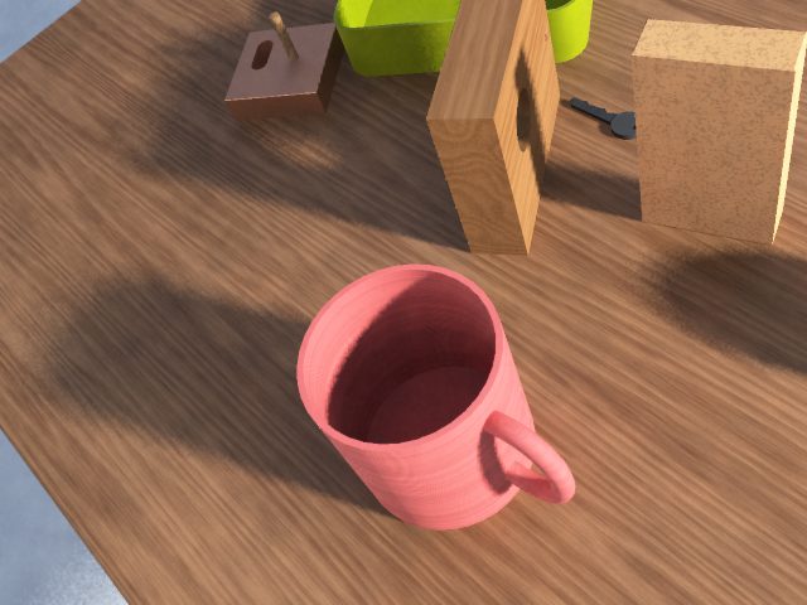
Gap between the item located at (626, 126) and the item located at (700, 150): 4 cm
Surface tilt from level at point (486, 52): 0°
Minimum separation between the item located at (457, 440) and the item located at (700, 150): 12 cm
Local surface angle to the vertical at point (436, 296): 0°
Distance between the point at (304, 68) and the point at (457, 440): 35 cm
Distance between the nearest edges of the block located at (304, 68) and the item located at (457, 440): 23 cm
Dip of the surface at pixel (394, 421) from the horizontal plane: 0°
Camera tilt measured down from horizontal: 53°
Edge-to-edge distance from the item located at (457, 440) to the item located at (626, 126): 17 cm
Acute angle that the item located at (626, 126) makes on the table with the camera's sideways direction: 36°
